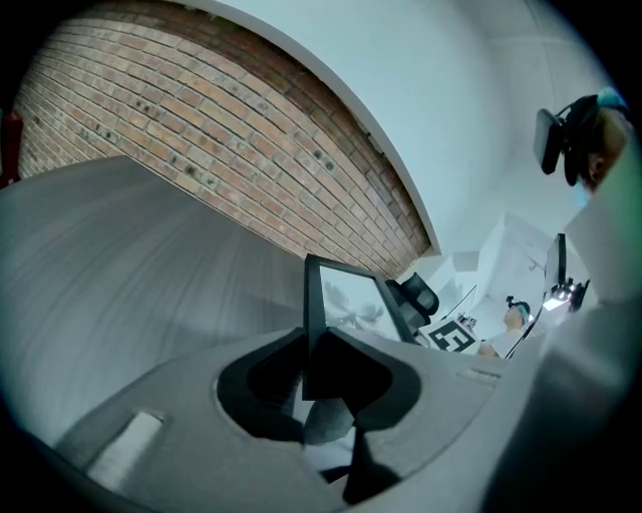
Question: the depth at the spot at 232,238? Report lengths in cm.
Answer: 51.9 cm

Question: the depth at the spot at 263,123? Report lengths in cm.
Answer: 46.6 cm

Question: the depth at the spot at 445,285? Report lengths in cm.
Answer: 127.9 cm

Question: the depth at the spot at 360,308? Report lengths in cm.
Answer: 14.7 cm

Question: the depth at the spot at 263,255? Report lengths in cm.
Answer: 59.1 cm

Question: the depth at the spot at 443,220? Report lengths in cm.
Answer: 88.9 cm

